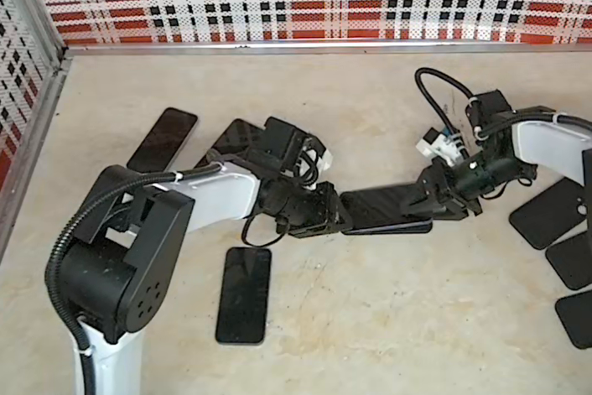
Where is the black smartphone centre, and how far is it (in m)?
(241, 319), 0.883 m
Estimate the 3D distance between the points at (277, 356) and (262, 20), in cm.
66.3
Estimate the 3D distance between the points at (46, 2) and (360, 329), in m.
0.836
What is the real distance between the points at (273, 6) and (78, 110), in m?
0.423
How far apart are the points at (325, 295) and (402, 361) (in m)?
0.142
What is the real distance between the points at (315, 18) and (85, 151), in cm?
51.2
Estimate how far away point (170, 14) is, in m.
1.229
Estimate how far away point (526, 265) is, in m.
0.940
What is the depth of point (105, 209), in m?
0.551
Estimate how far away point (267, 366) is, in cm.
84.9
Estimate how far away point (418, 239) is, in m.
0.954
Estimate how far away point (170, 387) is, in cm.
83.6
